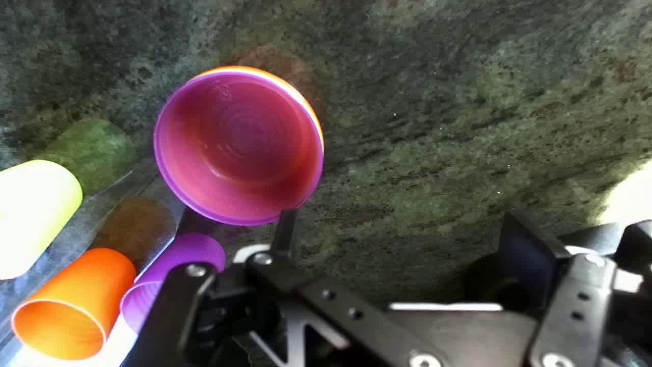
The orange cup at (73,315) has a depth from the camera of 35.4 centimeters.
